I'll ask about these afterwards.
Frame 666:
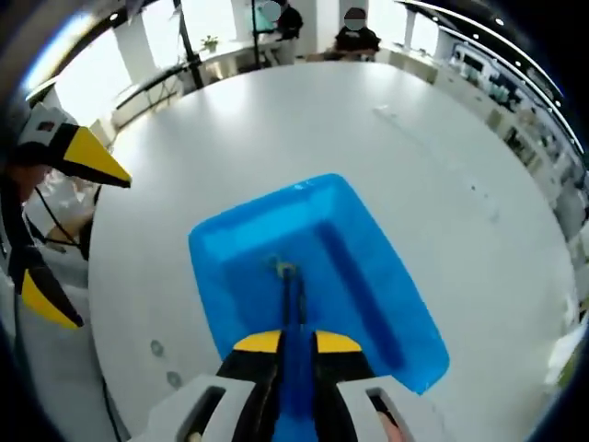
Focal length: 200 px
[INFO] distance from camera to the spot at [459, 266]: 0.161 metres
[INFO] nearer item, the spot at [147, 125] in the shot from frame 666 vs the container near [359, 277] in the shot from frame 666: The container near [359, 277] in the shot from frame 666
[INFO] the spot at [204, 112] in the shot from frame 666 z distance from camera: 0.330 metres
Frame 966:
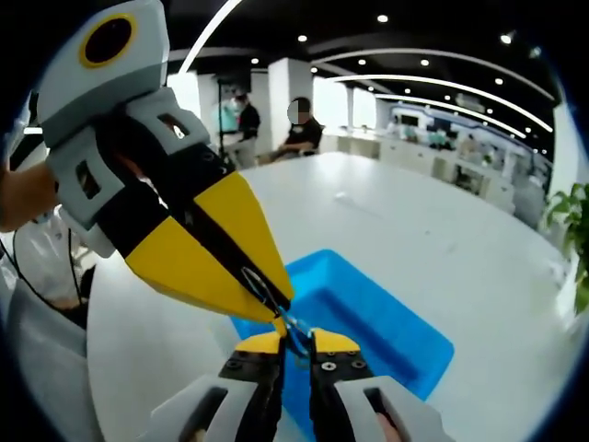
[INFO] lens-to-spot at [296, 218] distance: 0.379 metres
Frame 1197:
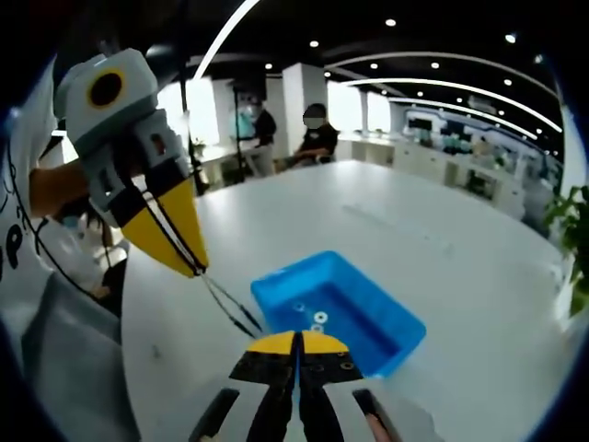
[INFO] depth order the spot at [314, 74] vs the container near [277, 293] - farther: The spot at [314, 74]
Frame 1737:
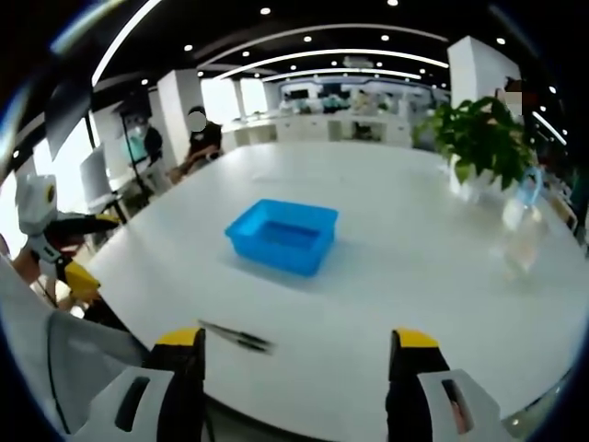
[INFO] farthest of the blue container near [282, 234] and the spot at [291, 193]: The spot at [291, 193]
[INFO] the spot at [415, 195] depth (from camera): 0.462 metres
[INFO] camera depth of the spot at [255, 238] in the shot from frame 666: 0.165 metres
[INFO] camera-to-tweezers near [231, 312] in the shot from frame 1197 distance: 0.244 metres
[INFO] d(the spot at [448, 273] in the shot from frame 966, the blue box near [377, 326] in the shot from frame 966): 0.176 metres
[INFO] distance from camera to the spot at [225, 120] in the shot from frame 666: 0.300 metres
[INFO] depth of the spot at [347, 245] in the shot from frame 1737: 0.343 metres
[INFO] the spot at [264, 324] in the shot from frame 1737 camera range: 0.239 metres
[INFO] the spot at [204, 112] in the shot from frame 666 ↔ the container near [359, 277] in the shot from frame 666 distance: 0.433 metres
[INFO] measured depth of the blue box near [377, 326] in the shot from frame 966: 0.163 metres
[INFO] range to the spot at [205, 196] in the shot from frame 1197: 0.668 metres
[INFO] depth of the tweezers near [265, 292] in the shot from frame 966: 0.060 metres
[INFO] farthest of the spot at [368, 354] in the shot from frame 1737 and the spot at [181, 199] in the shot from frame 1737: The spot at [181, 199] in the shot from frame 1737
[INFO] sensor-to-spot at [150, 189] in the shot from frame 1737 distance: 1.720 metres
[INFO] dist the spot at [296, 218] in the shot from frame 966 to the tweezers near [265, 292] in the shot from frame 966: 0.323 metres
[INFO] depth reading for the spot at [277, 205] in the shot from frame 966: 0.431 metres
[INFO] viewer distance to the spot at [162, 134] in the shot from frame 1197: 0.095 metres
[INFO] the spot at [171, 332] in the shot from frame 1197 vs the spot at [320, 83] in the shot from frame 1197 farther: The spot at [320, 83] in the shot from frame 1197
